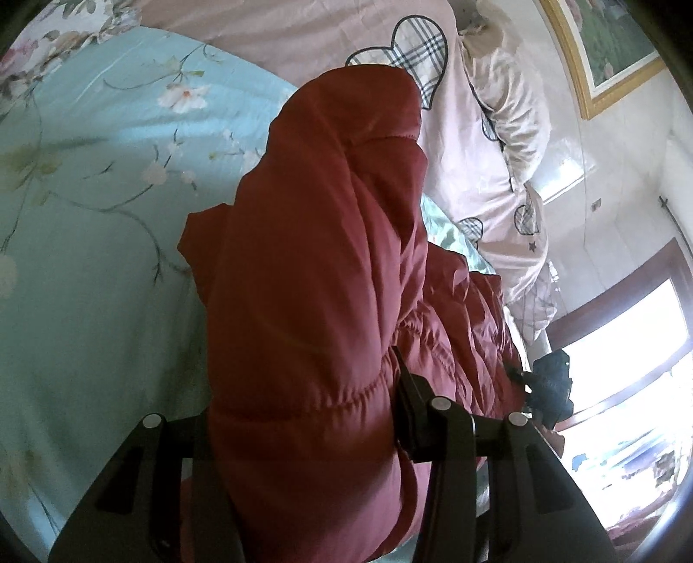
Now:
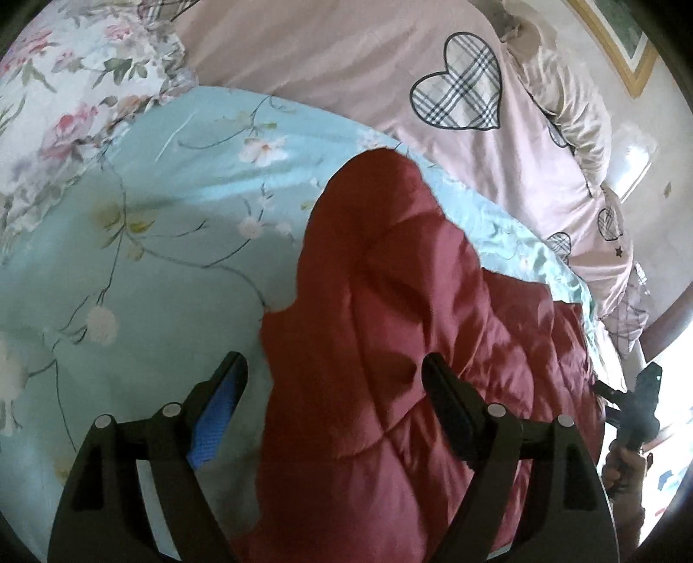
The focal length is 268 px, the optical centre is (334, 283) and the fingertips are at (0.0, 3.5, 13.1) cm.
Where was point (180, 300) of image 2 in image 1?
[77, 247]
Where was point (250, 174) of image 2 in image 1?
[165, 119]
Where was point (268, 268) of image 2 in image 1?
[167, 215]
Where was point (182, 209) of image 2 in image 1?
[92, 151]
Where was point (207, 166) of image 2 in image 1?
[125, 108]
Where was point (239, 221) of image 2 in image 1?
[145, 166]
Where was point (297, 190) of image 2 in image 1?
[208, 140]
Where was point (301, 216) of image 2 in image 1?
[208, 164]
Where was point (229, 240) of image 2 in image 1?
[133, 184]
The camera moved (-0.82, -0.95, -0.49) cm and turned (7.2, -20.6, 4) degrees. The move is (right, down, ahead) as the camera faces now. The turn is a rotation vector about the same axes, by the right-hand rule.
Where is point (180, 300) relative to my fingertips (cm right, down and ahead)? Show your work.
In image 1: (77, 247)
Lens distortion: too large to triangulate
Depth ≈ 19.1 cm
Right of the camera ≈ -12.4 cm
Down from the camera ≈ 1.4 cm
From the fingertips = (right, down, depth) − fingertips = (-12.4, 1.4, 19.1) − (0.0, 3.5, 13.1) = (-12.4, -2.1, 6.0) cm
Between the fingers? no
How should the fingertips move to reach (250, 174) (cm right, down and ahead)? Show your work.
In image 1: (165, 119)
Lens distortion: too large to triangulate
Depth ≈ 29.6 cm
Right of the camera ≈ -10.2 cm
Down from the camera ≈ -13.3 cm
From the fingertips = (right, down, depth) − fingertips = (-10.2, -13.3, 29.6) − (0.0, 3.5, 13.1) = (-10.2, -16.8, 16.5) cm
Between the fingers? no
